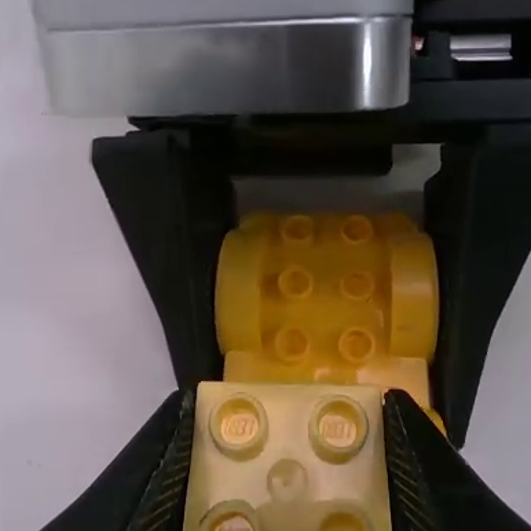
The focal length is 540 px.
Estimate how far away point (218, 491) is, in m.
0.083
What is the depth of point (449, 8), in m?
0.113
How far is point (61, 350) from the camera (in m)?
0.165
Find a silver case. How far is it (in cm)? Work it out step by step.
Location: (224, 58)
Opposite edges: (32, 5), (413, 5)
Apparent span = 413 - 32 = 381 px
Actual span ≈ 4.4 cm
Distance = focal length × actual span / apparent span = 540 × 4.4 / 381 = 6.2 cm
